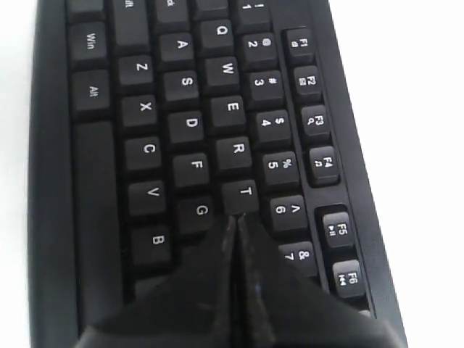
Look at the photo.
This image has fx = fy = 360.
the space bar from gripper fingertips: 0.06 meters
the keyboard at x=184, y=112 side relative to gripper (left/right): Left
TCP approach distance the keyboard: 0.05 meters
